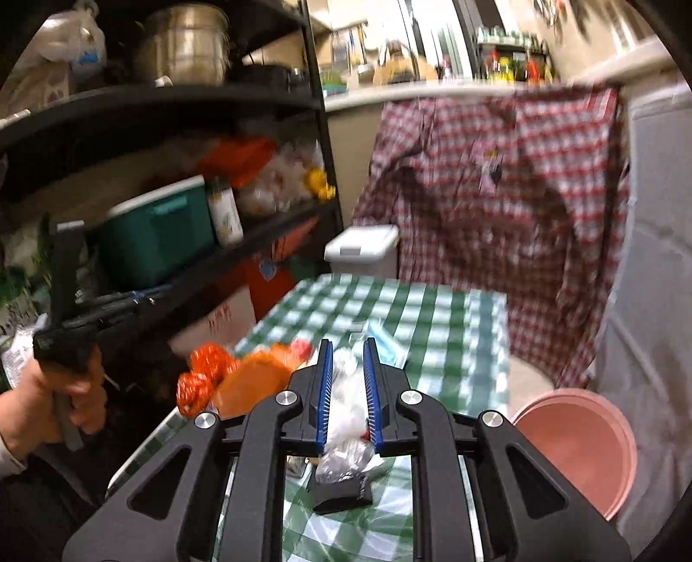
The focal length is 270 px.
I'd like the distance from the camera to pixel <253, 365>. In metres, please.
I'd say 0.290 metres.
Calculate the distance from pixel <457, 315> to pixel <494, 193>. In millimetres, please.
Close to 396 millimetres.
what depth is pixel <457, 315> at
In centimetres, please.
It's roughly 47.3 centimetres from the lens.
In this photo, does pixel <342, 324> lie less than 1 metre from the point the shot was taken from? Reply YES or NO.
YES
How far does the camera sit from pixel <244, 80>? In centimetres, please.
57.3 centimetres, roughly.
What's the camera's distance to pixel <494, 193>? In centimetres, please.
Pixel <494, 193> sits about 62.1 centimetres away.
